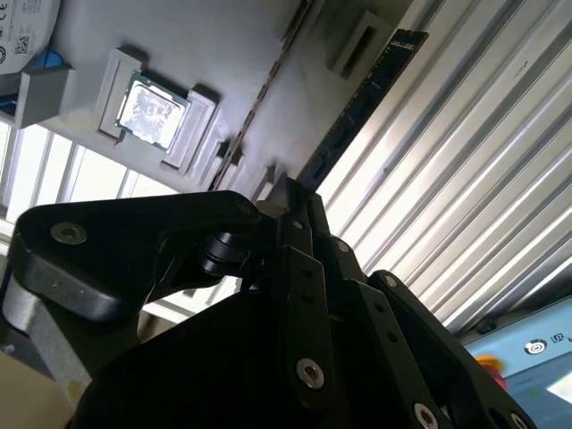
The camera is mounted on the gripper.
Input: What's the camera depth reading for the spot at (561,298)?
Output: 30.8 centimetres
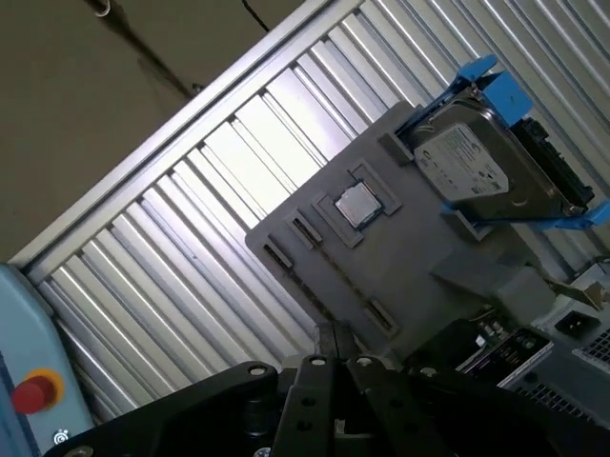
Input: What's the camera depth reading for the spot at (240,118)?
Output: 36.0 centimetres
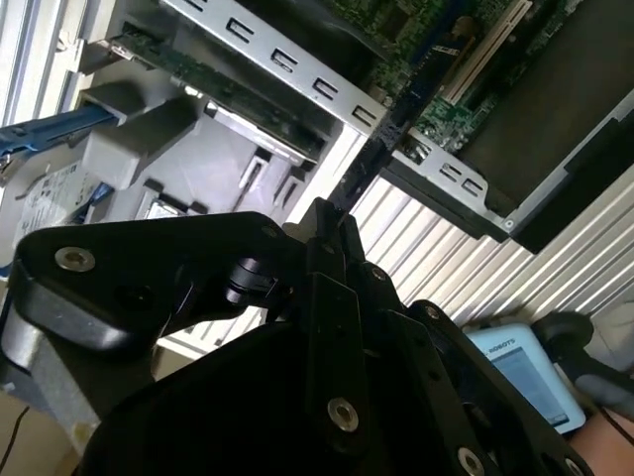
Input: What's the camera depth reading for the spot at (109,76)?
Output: 33.1 centimetres
